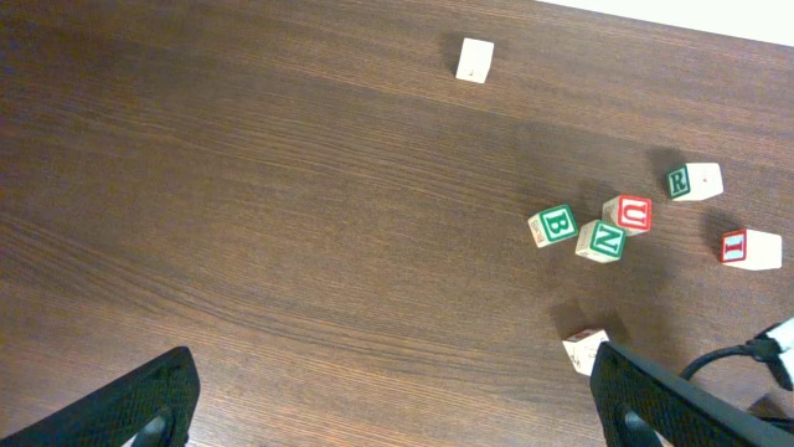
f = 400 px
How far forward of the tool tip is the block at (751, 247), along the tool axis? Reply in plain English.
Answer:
24.8 centimeters ahead.
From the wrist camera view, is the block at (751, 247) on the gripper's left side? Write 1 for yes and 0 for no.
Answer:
0
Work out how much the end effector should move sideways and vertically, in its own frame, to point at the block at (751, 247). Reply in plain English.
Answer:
It's 32.4 centimeters right and 10.7 centimeters down in the gripper's frame.
